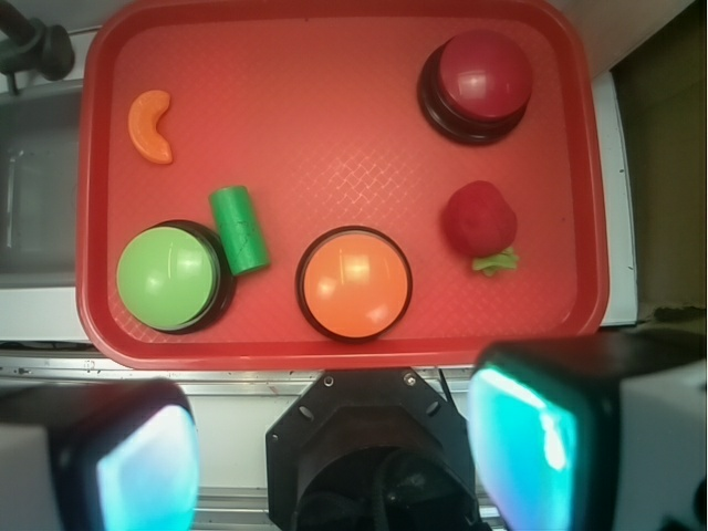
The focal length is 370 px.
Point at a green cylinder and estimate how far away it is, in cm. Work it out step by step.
Pixel: (240, 229)
Endpoints: (225, 188), (252, 270)
Size in pixels = √((252 - 225)² + (270 - 188)²) = 86 px
True size ≈ 6.5 cm
Distance = focal length · true size / size in pixels = 370 · 6.5 / 86 = 28.0 cm
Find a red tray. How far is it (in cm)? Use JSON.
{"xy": [332, 100], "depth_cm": 30.0}
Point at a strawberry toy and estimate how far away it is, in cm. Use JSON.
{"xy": [480, 218], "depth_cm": 26.4}
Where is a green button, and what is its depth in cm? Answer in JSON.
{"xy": [168, 277], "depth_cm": 24.7}
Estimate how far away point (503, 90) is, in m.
0.266
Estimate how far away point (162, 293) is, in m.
0.247
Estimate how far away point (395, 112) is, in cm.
30.0
